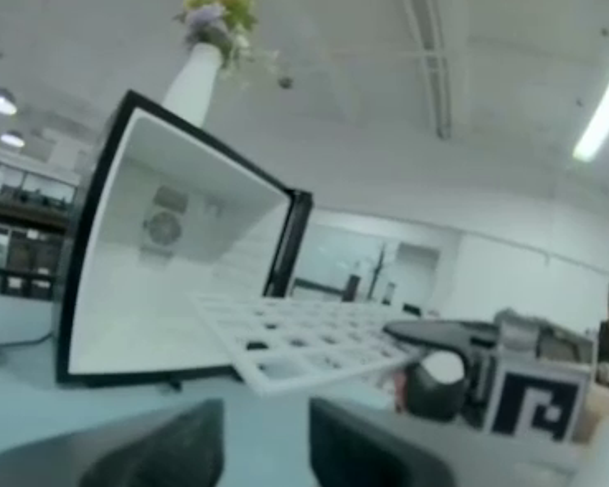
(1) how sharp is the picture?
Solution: pretty soft and blurry
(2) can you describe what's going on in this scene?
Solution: a small appliance with a dark frame and a white interior sits open on a pale blue surface, with a white grid-like rack sticking out in front of it. on the right there's a robotic gripper with a black and white square marker, and a white vase of flowers stands on top of the appliance. the background looks like a bright indoor room with white walls and ceiling lights.
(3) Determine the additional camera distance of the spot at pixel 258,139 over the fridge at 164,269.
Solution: approx. 3.63 meters
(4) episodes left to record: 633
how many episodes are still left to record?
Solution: 633 episodes
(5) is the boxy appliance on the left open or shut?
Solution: it's open
